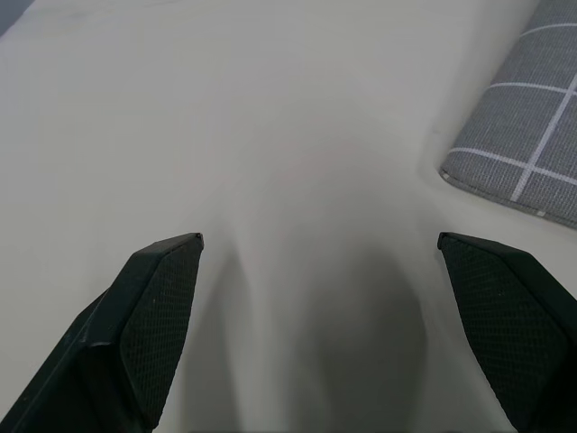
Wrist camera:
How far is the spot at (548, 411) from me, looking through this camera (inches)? ~2.4 inches
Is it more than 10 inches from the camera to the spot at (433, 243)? no
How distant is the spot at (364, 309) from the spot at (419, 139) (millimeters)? ~76 millimeters
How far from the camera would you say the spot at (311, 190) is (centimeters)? ~13.7 centimeters
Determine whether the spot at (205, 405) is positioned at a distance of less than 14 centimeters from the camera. yes
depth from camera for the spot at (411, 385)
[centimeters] ~9.3 centimeters
